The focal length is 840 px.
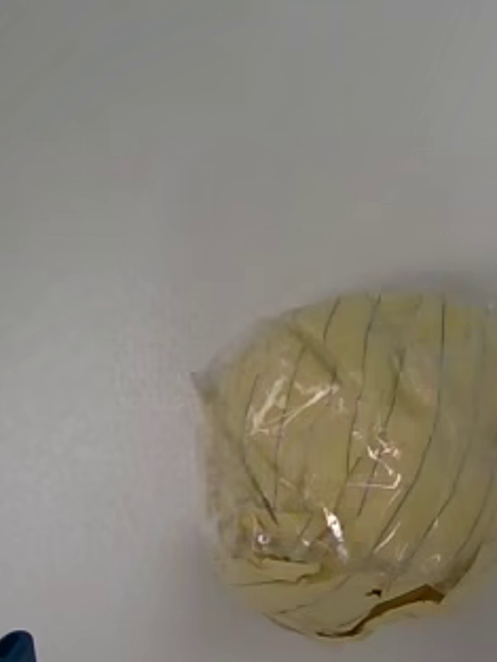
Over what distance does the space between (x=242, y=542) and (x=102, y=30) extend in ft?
0.409

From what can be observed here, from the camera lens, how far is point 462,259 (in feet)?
0.631

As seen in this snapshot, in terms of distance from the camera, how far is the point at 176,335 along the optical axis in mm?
197

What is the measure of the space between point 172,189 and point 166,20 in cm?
3.9

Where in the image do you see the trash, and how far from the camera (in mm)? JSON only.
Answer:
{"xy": [366, 460], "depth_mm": 136}

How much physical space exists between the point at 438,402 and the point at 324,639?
0.049m

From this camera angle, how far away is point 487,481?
138 mm

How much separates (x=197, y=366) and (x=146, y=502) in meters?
0.034

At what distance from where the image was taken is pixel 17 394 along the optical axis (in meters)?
0.199

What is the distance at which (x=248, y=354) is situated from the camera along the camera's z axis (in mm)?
158

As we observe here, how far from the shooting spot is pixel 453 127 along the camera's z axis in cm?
19.4

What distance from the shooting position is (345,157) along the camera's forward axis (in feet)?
0.642

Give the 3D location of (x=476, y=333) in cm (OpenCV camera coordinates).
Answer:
(4.1, 0.0, 14.7)

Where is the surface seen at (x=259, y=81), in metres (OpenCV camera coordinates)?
(0.003, -0.057, 0.198)

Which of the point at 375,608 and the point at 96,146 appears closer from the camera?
the point at 375,608

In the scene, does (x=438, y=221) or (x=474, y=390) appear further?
(x=438, y=221)

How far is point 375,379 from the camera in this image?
14.1 centimetres
